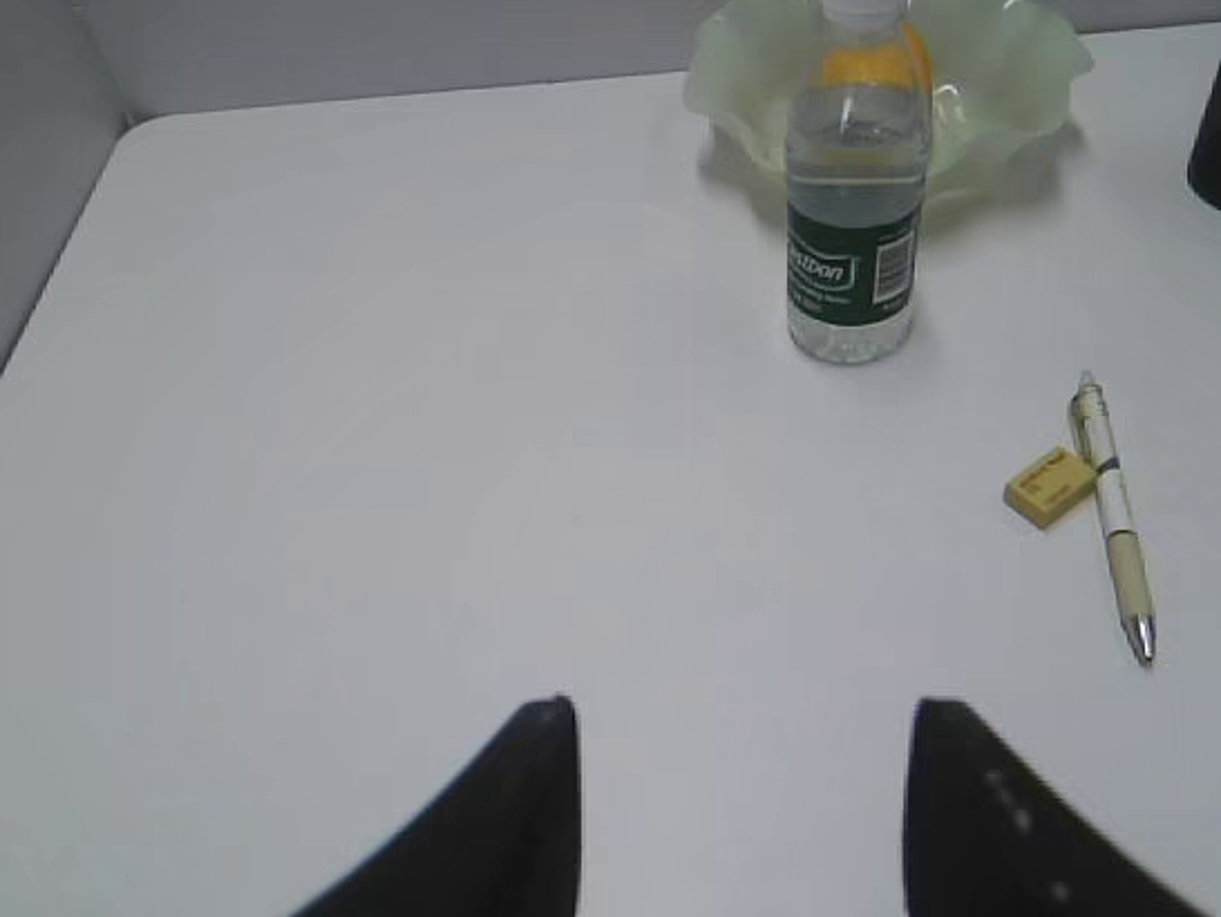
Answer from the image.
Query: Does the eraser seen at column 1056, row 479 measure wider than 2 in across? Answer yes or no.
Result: No.
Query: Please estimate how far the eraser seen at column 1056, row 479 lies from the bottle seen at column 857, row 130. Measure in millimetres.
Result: Best guess: 159 mm.
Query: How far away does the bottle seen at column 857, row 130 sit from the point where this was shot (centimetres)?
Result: Looks like 43.0 cm.
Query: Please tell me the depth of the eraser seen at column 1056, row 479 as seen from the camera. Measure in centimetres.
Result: Somewhere near 44.2 cm.
